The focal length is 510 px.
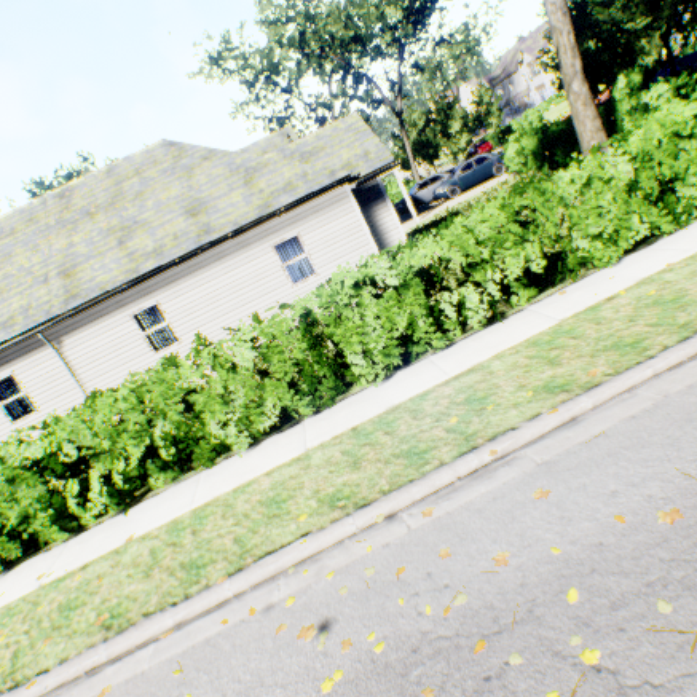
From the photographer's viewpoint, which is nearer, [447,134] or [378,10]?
[378,10]

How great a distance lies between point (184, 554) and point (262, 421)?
7.79 feet

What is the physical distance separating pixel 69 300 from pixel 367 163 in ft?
34.2

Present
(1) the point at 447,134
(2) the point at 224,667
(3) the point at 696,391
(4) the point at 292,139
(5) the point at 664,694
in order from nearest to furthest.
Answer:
(5) the point at 664,694, (2) the point at 224,667, (3) the point at 696,391, (4) the point at 292,139, (1) the point at 447,134

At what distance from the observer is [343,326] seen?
306 inches

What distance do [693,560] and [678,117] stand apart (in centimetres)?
832

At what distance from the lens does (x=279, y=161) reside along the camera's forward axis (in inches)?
681

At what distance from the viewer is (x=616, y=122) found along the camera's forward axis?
16936mm

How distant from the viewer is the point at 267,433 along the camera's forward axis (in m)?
8.41

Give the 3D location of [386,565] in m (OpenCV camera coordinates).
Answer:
(0.34, 1.87, 4.49)

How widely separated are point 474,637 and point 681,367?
345 cm

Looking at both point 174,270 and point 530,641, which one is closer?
point 530,641

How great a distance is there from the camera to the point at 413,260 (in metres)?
7.90

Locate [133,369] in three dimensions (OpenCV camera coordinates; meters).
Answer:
(-7.00, 0.63, 16.94)

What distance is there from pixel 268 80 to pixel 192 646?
177ft

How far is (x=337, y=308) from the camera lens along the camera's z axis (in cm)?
784

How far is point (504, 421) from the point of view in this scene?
544 centimetres

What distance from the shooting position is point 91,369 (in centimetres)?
1678

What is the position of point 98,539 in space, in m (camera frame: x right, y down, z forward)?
(-3.62, 2.76, 7.66)

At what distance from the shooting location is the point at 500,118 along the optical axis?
54797mm

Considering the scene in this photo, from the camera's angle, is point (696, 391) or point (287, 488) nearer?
point (696, 391)

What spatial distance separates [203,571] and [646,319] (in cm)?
579

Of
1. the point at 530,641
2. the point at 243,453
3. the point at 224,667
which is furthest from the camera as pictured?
the point at 243,453
